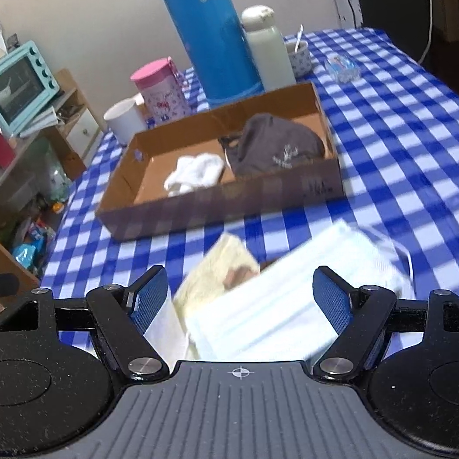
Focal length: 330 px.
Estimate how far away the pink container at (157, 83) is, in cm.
69.2
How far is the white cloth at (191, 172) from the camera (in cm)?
52.6
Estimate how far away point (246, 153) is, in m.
0.493
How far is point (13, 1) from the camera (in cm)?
102.0
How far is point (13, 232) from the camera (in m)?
1.033
